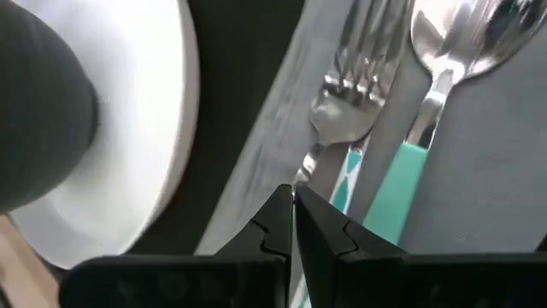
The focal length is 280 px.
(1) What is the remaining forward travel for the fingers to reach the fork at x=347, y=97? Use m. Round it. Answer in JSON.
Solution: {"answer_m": 0.03}
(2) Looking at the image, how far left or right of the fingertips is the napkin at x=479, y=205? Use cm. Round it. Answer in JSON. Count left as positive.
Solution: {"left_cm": -6}
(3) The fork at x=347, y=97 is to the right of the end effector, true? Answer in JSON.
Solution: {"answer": true}
